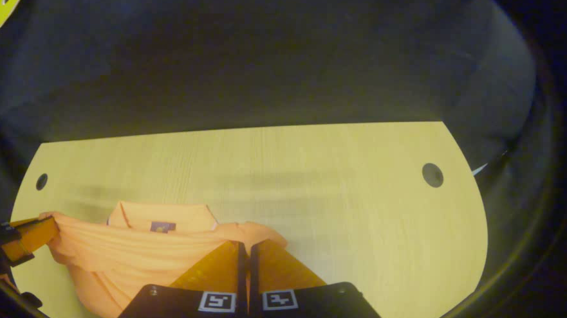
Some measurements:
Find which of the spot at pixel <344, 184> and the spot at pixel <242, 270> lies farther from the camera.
spot at pixel <344, 184>
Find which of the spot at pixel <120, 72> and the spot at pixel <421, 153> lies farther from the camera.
spot at pixel <421, 153>
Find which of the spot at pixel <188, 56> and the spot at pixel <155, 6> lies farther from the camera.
spot at pixel <188, 56>
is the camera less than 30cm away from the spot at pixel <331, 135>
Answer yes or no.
no
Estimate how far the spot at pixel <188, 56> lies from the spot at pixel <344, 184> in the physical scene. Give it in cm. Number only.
32.1
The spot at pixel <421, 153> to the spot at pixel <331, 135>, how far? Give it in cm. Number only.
20.3
